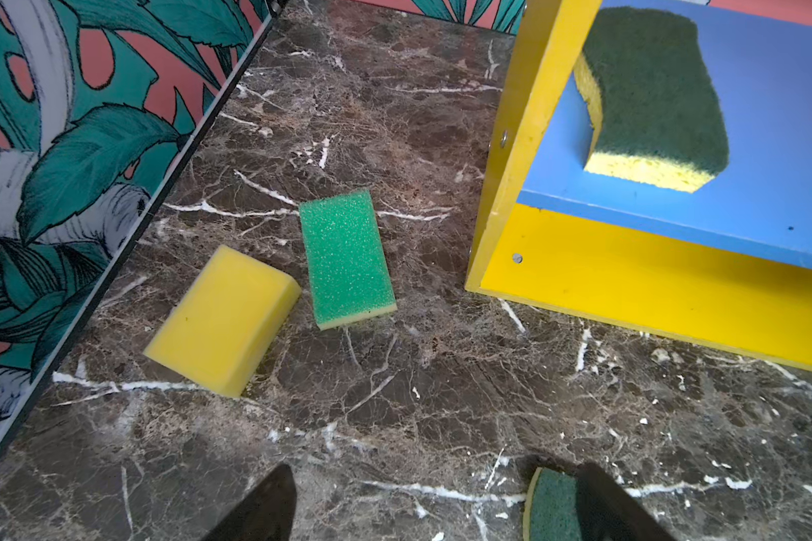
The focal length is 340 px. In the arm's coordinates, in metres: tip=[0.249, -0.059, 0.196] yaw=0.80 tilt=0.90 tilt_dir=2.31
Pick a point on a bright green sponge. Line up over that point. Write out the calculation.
Bright green sponge: pixel (347, 259)
Where the gripper would land: (411, 465)
Error right in the image ≈ -0.059 m
Error up in the image ≈ 0.156 m
Image right, in the arm's axes = (cos(yaw), sin(yaw)) = (cos(0.80), sin(0.80)) = (0.697, 0.717)
Image up, in the arm's axes = (-sin(yaw), cos(yaw)) = (-0.717, 0.697)
Move = error right · image right + error up · image up = -0.059 · (0.697, 0.717) + 0.156 · (-0.717, 0.697) = (-0.153, 0.066) m
Goal = tip + move = (0.249, -0.059) + (-0.153, 0.066) = (0.096, 0.007) m
Length of the move = √((-0.153)² + 0.066²) = 0.167 m
Lined up already (within 0.02 m)? 0.167 ≥ 0.02, so no
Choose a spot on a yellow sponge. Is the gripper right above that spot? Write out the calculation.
Yellow sponge: pixel (224, 318)
Where the gripper would land: (411, 465)
Error right in the image ≈ -0.149 m
Error up in the image ≈ 0.100 m
Image right, in the arm's axes = (cos(yaw), sin(yaw)) = (cos(0.80), sin(0.80)) = (0.697, 0.717)
Image up, in the arm's axes = (-sin(yaw), cos(yaw)) = (-0.717, 0.697)
Move = error right · image right + error up · image up = -0.149 · (0.697, 0.717) + 0.100 · (-0.717, 0.697) = (-0.176, -0.037) m
Goal = tip + move = (0.249, -0.059) + (-0.176, -0.037) = (0.073, -0.096) m
Length of the move = √((-0.176)² + (-0.037)²) = 0.180 m
Lined up (within 0.02 m)? 0.180 ≥ 0.02, so no
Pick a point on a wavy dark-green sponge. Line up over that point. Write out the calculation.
Wavy dark-green sponge: pixel (657, 92)
Where the gripper would land: (411, 465)
Error right in the image ≈ 0.130 m
Error up in the image ≈ 0.176 m
Image right, in the arm's axes = (cos(yaw), sin(yaw)) = (cos(0.80), sin(0.80)) = (0.697, 0.717)
Image up, in the arm's axes = (-sin(yaw), cos(yaw)) = (-0.717, 0.697)
Move = error right · image right + error up · image up = 0.130 · (0.697, 0.717) + 0.176 · (-0.717, 0.697) = (-0.036, 0.216) m
Goal = tip + move = (0.249, -0.059) + (-0.036, 0.216) = (0.213, 0.157) m
Length of the move = √((-0.036)² + 0.216²) = 0.219 m
Lined up already (within 0.02 m)? 0.219 ≥ 0.02, so no
